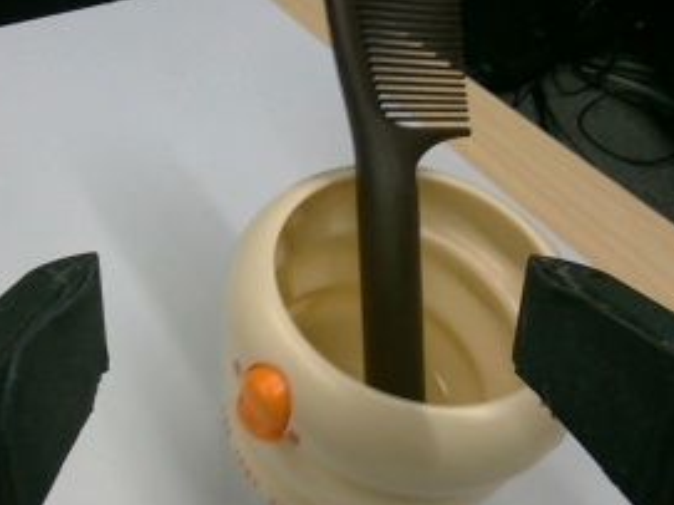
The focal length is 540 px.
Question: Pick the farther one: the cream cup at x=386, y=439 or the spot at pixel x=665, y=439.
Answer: The cream cup at x=386, y=439 lies farther out.

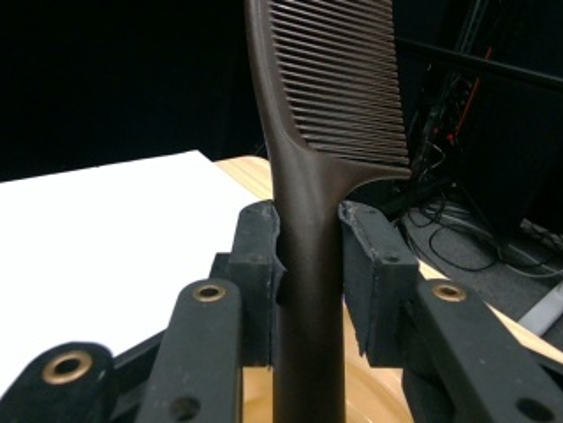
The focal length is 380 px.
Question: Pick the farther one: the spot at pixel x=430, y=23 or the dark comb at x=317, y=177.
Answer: The spot at pixel x=430, y=23 lies farther out.

